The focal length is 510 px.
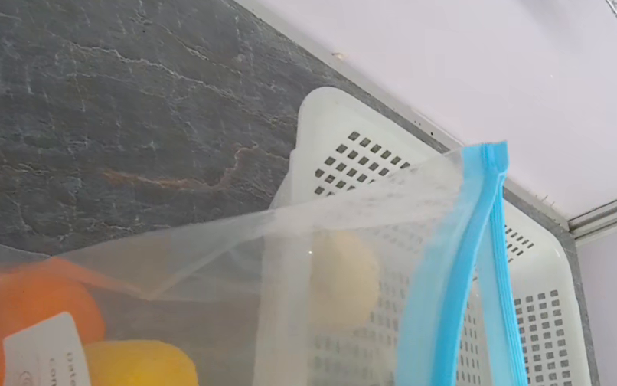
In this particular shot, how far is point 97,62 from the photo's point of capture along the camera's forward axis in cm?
39.9

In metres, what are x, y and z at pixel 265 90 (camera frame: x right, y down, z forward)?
(-0.030, -0.078, 0.482)

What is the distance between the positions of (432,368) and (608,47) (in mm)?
597

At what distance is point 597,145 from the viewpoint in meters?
0.685

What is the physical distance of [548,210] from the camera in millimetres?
816

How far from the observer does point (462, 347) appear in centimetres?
10.1

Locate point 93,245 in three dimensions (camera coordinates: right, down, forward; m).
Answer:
(-0.121, 0.032, 0.345)

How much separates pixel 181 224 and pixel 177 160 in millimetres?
45

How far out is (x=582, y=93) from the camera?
60.9 centimetres

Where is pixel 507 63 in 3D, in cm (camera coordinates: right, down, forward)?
(22.8, -13.9, 58.5)

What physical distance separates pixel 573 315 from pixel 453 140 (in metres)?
0.296

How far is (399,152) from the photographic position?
40.1 cm

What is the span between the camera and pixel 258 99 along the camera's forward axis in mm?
473

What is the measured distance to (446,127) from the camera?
67.9 centimetres

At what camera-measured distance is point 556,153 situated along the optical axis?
70.8 cm
